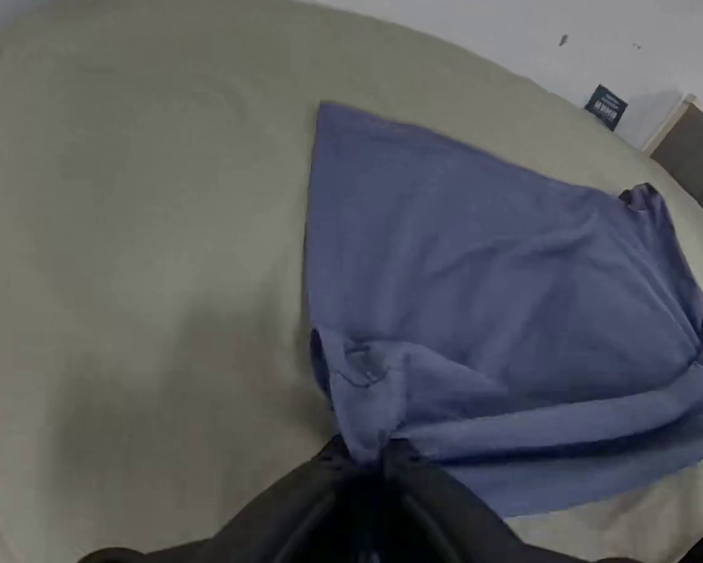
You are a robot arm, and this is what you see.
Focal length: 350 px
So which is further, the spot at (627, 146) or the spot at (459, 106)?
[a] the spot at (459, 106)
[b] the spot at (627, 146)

b

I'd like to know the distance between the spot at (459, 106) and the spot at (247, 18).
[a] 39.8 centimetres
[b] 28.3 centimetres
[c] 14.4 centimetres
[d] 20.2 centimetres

a

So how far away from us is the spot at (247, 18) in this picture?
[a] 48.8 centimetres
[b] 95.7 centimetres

a

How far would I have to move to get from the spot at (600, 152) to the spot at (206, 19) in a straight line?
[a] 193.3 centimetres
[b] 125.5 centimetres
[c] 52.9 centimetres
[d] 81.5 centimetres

d

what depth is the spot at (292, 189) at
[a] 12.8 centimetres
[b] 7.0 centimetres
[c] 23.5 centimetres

c

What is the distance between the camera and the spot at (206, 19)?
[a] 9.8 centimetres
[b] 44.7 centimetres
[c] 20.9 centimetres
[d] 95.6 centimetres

b

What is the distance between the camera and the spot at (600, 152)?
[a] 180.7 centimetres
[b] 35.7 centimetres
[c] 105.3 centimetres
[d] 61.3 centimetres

d

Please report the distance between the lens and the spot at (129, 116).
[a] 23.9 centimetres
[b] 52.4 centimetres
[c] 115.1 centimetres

a

